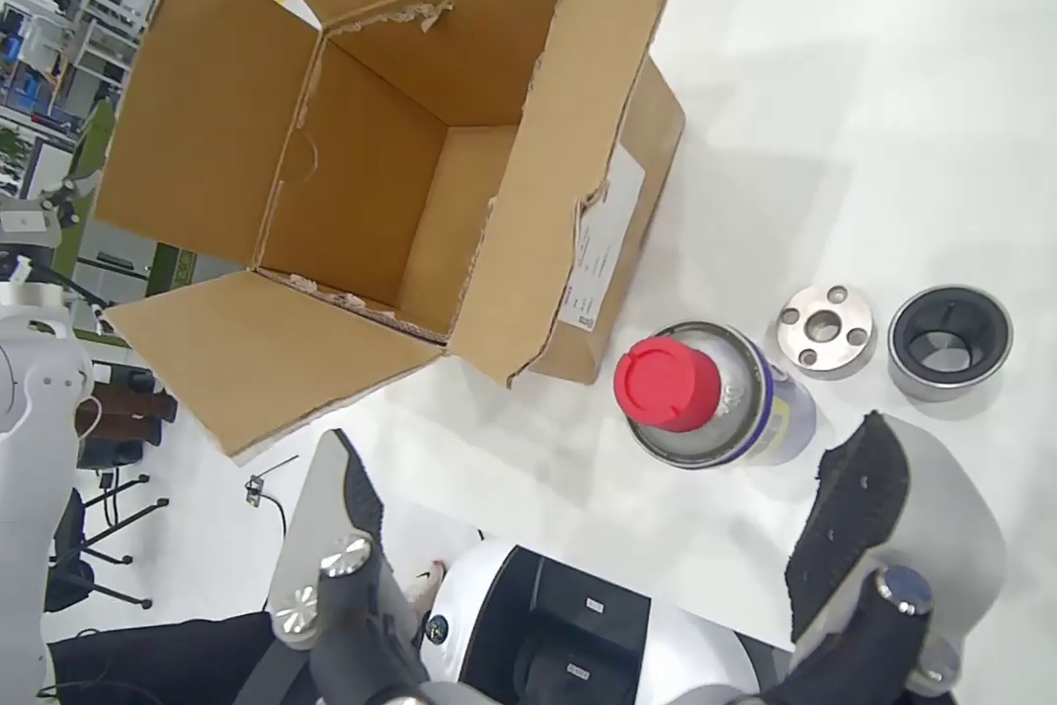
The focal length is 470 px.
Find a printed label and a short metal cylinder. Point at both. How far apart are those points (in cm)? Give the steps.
Printed label: at (604, 222), depth ≈ 34.3 cm
Short metal cylinder: at (824, 324), depth ≈ 30.8 cm
Gap across the image ≈ 16.6 cm
Depth gap = 34.3 - 30.8 = 3.5 cm
Total distance = √(gap across the image² + depth gap²) = √(16.6² + 3.5²) = 17.0 cm
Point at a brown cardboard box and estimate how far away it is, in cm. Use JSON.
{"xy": [446, 168], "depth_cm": 53.7}
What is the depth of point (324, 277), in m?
0.486
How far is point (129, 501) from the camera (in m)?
2.611
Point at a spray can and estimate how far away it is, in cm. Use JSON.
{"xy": [700, 396], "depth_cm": 16.6}
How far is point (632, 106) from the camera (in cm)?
31.9
